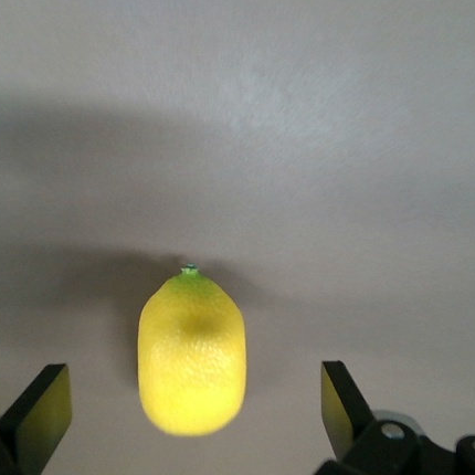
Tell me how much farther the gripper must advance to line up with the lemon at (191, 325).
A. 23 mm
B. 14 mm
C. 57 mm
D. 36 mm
D.
